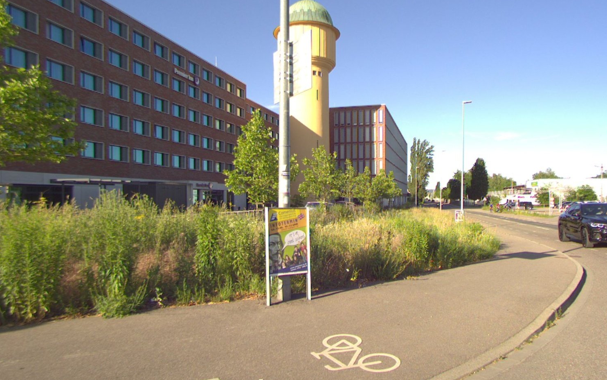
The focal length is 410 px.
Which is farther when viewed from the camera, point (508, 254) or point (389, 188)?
point (389, 188)

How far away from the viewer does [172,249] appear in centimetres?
703

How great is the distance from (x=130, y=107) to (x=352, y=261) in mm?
41361

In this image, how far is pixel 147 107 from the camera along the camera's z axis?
45.4 m

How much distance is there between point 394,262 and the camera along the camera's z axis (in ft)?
25.3

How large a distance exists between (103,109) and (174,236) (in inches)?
1473

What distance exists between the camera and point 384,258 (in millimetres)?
7307

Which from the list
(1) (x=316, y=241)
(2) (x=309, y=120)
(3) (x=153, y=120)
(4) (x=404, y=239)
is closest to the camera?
(1) (x=316, y=241)

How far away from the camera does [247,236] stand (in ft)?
20.6

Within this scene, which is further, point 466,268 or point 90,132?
point 90,132

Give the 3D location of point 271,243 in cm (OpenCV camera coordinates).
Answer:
(-42, 69, 547)

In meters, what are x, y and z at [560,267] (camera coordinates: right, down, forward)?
(5.65, 1.64, 8.70)

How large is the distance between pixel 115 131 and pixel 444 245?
39.2 metres

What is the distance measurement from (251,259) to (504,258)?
7138 millimetres

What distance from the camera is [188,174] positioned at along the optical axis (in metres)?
52.5

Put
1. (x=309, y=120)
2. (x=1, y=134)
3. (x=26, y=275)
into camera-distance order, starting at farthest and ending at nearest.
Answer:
(x=309, y=120) > (x=1, y=134) > (x=26, y=275)

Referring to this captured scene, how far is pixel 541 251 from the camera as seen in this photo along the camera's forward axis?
12.3 m

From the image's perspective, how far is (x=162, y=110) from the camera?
157 feet

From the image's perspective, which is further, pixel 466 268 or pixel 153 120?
pixel 153 120

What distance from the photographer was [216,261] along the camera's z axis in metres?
6.30

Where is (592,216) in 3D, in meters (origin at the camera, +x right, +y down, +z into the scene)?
(11.12, 0.95, 15.14)

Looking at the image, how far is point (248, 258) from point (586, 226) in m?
15.2

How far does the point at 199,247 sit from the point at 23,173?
3274 centimetres
